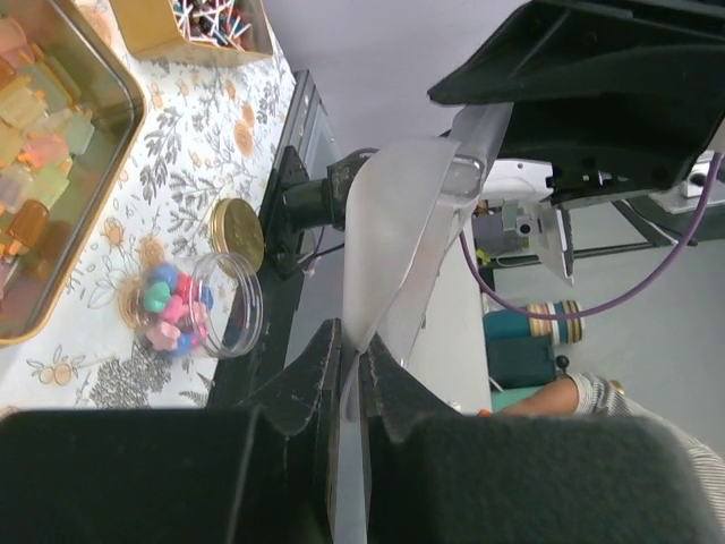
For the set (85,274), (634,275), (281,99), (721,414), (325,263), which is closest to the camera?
(85,274)

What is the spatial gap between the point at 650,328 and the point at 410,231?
2962 mm

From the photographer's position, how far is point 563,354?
2.645 metres

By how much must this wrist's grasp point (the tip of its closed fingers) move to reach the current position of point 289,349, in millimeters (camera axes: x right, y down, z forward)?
(-80, 75, 413)

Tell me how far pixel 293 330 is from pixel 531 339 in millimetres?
2346

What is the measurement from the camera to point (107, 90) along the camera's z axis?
281 millimetres

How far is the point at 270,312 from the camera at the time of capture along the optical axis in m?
0.523

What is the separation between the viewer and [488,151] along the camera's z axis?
0.189m

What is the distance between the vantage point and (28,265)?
0.236 meters

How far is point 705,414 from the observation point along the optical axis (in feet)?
7.561

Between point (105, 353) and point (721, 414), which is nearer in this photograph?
point (105, 353)

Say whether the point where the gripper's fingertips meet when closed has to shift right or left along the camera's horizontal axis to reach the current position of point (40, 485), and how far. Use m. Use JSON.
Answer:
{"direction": "left", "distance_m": 0.020}

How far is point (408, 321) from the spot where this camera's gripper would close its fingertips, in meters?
0.022

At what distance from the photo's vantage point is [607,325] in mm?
2627

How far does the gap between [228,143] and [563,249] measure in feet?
2.129

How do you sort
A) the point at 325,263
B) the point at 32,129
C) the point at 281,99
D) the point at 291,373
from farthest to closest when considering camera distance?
the point at 325,263 > the point at 281,99 > the point at 32,129 > the point at 291,373

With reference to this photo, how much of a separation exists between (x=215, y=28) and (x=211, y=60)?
0.129 feet

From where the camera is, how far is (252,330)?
1.302ft

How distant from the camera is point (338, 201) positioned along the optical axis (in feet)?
1.781

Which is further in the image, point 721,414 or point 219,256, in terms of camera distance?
point 721,414

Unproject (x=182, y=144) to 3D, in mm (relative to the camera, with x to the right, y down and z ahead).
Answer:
(-157, -121, 408)

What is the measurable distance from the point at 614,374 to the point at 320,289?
2.451 metres

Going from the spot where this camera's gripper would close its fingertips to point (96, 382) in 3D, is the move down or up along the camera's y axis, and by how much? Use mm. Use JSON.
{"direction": "down", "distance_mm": 52}

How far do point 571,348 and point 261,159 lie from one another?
2589 mm

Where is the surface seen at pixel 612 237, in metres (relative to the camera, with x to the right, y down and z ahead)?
(1.688, -0.253, 2.874)

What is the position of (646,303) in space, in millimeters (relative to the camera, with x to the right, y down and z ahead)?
(1739, 160, 2613)

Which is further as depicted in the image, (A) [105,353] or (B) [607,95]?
(A) [105,353]
